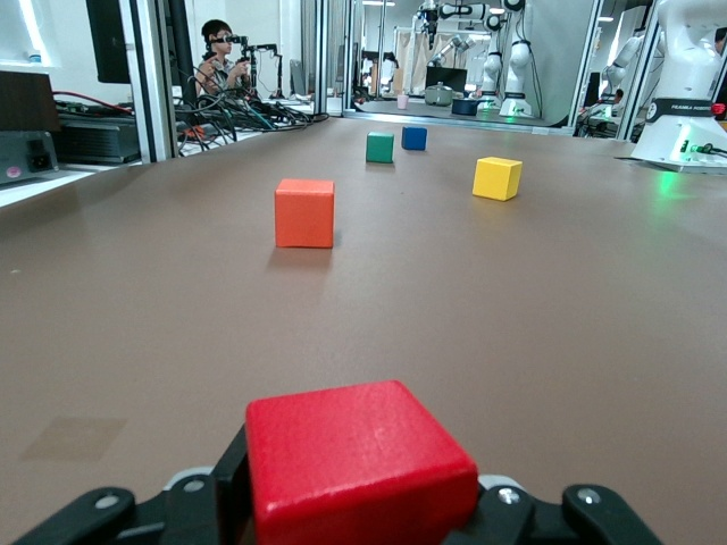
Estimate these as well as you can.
Edge to edge, the yellow cube near (495, 175) spans 6.0 cm.
Straight-line distance, the red block near (354, 466) to the yellow cube near (495, 175): 55.2 cm.
